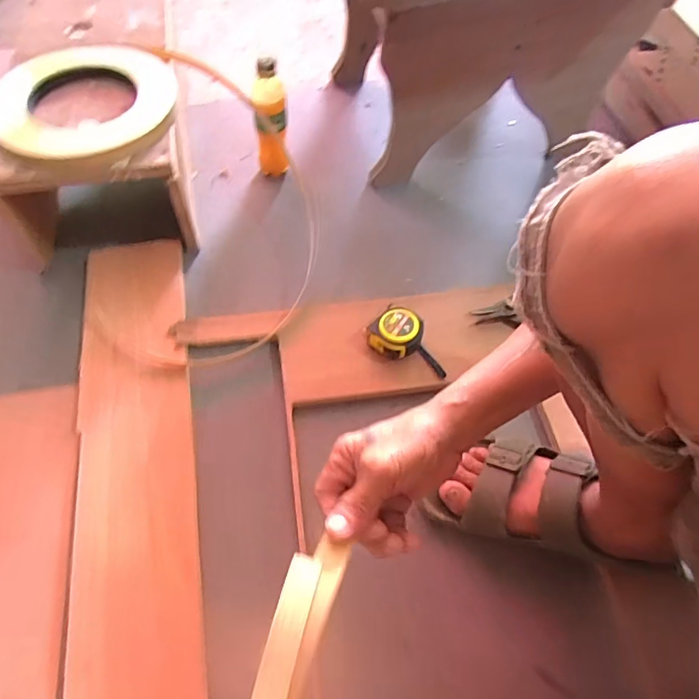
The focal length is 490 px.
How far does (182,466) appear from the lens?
1.914 feet

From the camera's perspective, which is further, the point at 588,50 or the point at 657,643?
the point at 588,50

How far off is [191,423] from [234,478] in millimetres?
87

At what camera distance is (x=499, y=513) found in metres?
0.540

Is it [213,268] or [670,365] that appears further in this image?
[213,268]

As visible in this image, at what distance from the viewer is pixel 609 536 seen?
492 mm

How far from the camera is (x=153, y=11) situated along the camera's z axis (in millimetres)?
859

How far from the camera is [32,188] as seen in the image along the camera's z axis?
1.971ft

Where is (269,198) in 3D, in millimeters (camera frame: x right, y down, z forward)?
(-145, -270, 860)

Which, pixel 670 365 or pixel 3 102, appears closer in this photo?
pixel 670 365

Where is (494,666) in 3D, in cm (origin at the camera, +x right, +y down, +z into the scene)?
(14.1, 31.6, 51.6)

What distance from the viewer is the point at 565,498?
519mm

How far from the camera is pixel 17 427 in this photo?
0.609 m

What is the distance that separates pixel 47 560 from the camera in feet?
1.744

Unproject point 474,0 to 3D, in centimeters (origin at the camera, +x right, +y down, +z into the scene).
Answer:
(14.2, -40.3, 57.2)

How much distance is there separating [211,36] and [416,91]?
25.01 inches

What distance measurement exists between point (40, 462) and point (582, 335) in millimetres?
626

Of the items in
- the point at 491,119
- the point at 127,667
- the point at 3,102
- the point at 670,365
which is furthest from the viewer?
the point at 491,119

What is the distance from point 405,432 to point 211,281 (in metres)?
0.486

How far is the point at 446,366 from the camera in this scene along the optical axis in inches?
25.96

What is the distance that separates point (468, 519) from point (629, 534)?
0.486 ft

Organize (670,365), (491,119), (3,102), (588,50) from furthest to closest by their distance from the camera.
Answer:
(491,119) → (588,50) → (3,102) → (670,365)

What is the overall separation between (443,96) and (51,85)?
0.567 m
